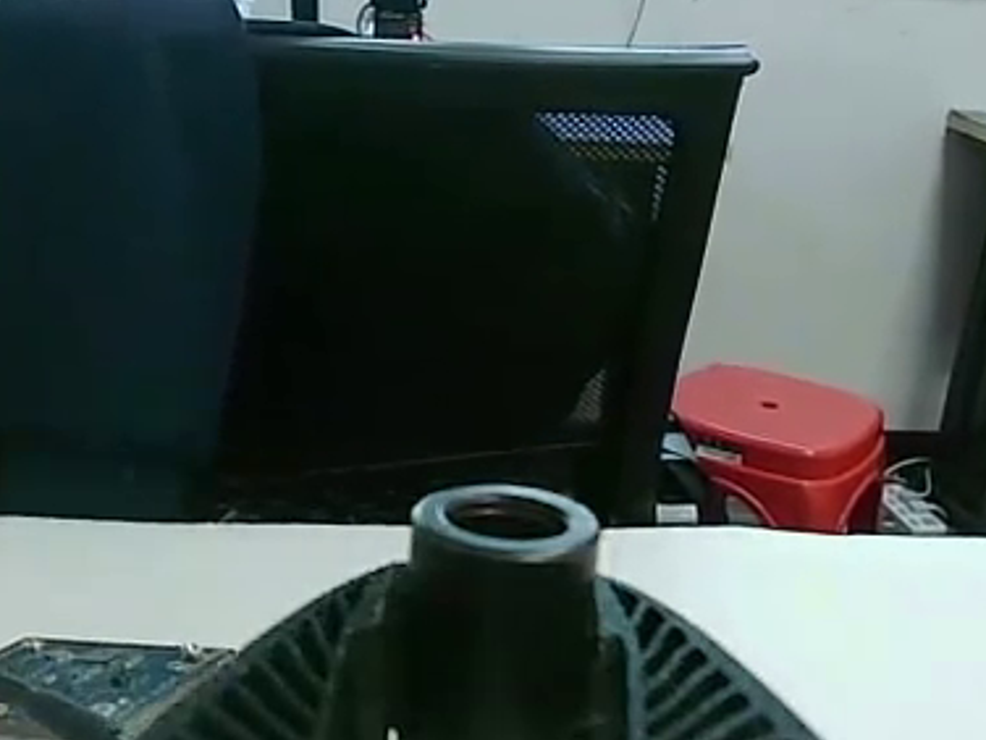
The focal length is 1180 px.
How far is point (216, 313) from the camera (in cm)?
65.6
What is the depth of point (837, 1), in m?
2.471
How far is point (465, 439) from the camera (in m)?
0.840
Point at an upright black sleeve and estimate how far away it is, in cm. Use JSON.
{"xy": [494, 701], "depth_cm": 12.6}
